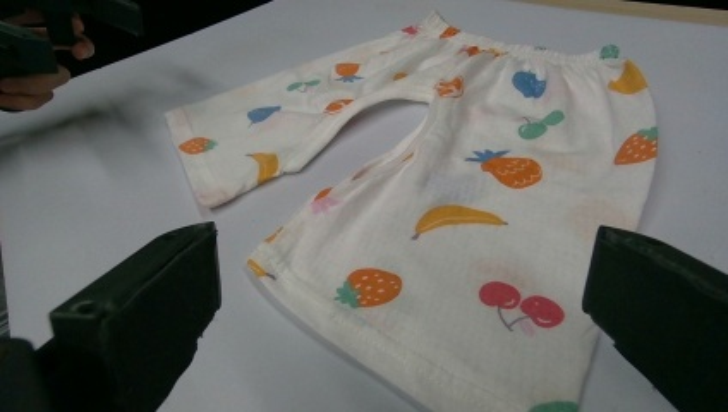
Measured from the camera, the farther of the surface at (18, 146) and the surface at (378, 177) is the surface at (18, 146).
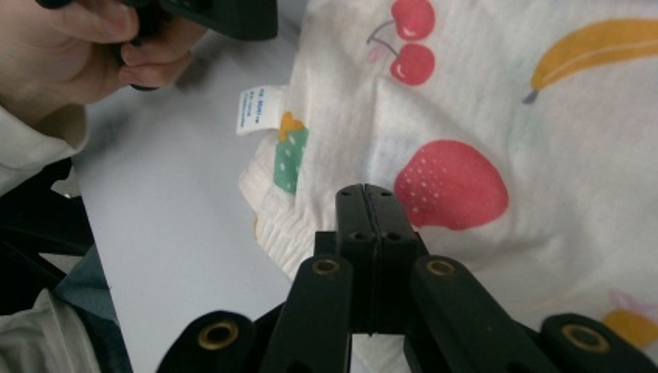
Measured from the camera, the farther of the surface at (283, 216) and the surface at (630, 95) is the surface at (283, 216).
